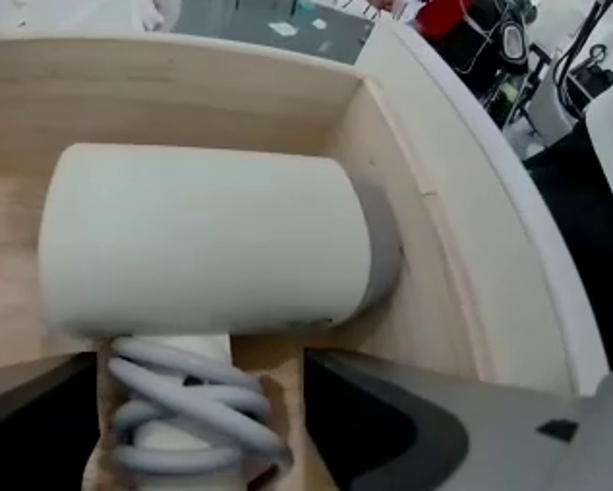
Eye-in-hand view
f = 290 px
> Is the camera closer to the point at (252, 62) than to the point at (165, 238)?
no
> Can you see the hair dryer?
yes
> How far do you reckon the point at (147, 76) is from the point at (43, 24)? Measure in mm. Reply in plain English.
Around 158 millimetres.
